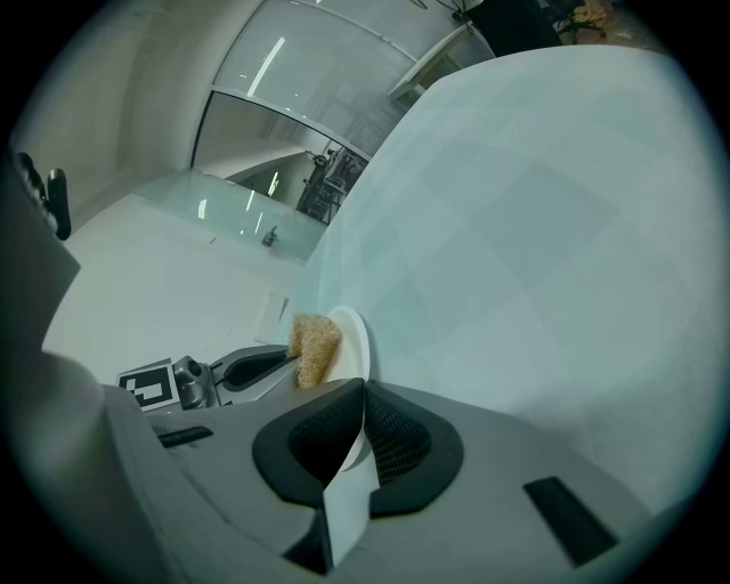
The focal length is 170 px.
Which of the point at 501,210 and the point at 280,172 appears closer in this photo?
the point at 501,210

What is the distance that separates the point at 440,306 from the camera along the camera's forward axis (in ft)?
0.303

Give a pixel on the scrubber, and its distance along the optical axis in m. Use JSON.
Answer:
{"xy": [315, 349], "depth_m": 0.158}

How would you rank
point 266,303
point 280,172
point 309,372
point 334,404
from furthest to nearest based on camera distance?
point 280,172 > point 266,303 > point 309,372 > point 334,404

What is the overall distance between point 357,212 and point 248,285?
0.999 m

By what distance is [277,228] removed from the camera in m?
1.337

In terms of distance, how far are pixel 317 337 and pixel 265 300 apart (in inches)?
38.80

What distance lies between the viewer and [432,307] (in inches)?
3.81

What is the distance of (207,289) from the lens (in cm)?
77.0

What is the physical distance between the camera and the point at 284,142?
2752 millimetres

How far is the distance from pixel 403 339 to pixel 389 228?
0.111 meters

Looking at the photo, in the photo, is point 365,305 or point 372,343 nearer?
point 372,343

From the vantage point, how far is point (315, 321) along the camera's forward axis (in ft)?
0.551

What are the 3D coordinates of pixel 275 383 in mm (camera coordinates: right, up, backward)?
(-81, -84, -134)

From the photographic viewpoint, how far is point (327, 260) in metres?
0.319

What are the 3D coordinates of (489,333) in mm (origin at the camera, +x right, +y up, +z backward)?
(55, -19, -65)

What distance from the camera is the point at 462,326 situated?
0.254ft

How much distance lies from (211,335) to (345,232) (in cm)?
87.1
